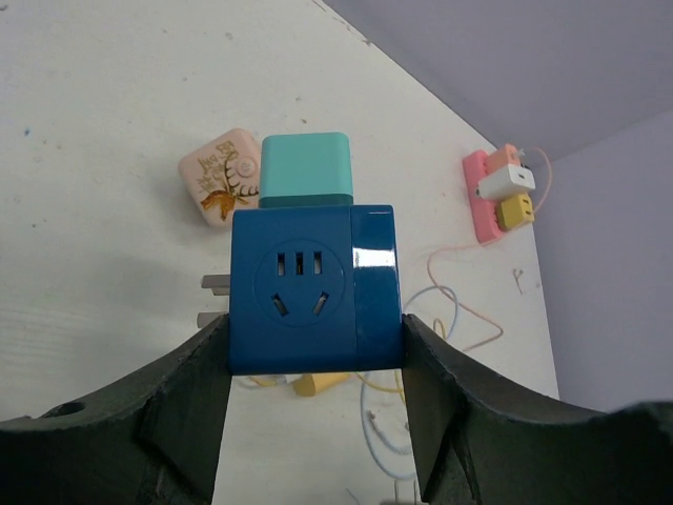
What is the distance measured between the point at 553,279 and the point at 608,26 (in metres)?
0.42

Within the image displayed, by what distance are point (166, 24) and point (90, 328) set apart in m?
0.27

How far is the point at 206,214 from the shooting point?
0.933 feet

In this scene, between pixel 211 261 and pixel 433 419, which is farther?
pixel 211 261

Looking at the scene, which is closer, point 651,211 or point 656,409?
point 656,409

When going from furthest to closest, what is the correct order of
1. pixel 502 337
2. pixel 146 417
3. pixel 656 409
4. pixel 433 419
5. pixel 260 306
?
pixel 502 337, pixel 260 306, pixel 433 419, pixel 146 417, pixel 656 409

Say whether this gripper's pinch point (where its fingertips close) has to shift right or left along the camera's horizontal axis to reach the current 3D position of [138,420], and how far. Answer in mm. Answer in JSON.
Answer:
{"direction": "left", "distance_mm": 29}

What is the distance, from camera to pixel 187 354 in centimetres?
10.7

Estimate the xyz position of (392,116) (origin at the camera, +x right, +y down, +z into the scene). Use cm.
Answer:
(6.7, -19.0, 55.7)

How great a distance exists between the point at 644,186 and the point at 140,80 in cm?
78.5

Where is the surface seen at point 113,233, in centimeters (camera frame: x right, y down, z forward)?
(-15.7, -1.6, 27.8)

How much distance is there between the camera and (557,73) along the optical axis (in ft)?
2.13

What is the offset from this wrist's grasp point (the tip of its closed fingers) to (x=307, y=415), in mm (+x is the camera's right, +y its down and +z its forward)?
(-21, 107, 190)

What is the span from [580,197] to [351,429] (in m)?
0.67

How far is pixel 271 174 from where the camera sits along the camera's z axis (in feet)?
0.57

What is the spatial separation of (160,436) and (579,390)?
76.2 centimetres

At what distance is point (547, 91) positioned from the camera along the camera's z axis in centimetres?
68.4

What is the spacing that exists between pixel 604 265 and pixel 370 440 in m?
0.57

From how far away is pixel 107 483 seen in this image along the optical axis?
0.211 feet

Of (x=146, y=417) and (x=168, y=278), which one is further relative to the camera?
(x=168, y=278)

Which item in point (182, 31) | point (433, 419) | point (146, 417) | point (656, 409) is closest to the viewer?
point (656, 409)

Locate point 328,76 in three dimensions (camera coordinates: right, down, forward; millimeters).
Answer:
(-18, -215, 488)

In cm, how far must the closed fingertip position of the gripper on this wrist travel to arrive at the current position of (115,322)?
18.2

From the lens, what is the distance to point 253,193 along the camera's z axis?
28.4 centimetres

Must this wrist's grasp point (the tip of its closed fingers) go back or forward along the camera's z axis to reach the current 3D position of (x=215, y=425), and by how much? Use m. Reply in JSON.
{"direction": "back", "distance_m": 0.029}

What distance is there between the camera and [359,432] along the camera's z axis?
36.8 cm

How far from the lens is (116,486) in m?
0.07
